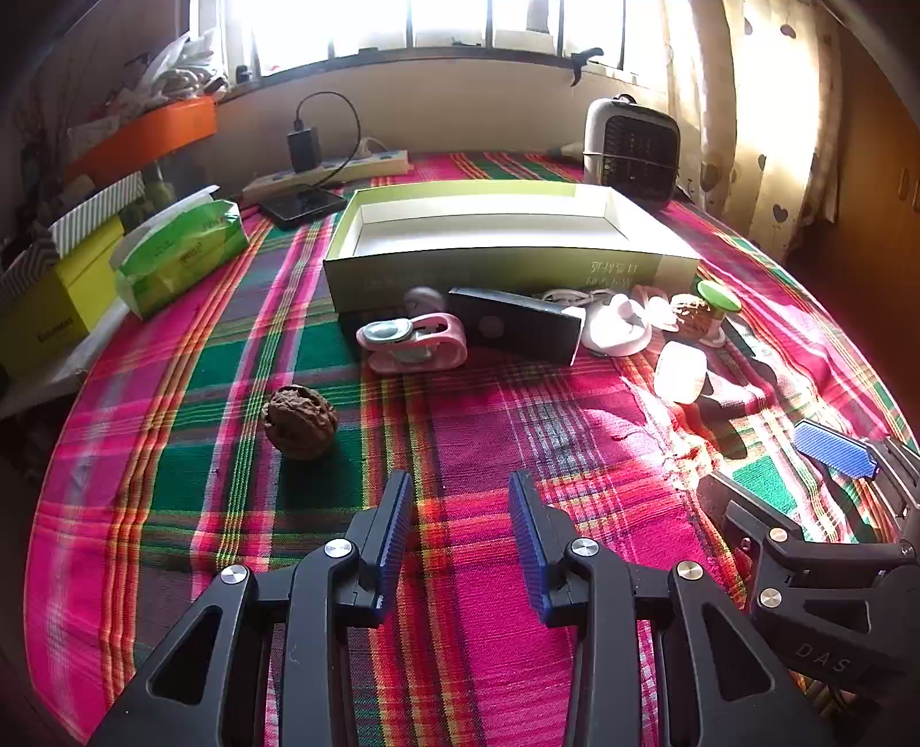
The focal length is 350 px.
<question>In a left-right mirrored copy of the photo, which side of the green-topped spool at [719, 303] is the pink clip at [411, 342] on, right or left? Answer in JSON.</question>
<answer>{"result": "right"}</answer>
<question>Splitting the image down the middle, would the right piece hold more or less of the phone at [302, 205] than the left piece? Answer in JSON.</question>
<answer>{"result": "less"}</answer>
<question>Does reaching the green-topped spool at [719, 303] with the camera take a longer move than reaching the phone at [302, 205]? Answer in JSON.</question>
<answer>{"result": "no"}</answer>
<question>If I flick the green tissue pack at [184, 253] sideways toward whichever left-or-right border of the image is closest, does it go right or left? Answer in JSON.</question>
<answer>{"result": "left"}</answer>
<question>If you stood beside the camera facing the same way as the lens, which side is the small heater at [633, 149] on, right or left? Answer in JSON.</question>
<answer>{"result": "right"}</answer>
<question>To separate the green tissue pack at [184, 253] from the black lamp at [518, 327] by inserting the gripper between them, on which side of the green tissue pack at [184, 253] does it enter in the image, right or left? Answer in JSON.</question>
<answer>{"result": "right"}</answer>
